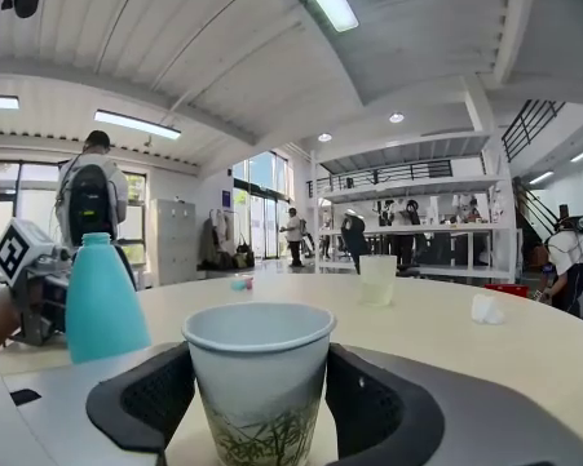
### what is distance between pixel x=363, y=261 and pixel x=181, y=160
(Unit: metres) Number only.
4.89

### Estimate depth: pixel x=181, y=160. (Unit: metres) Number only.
4.06

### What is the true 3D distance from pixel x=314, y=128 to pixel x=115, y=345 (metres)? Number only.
3.33

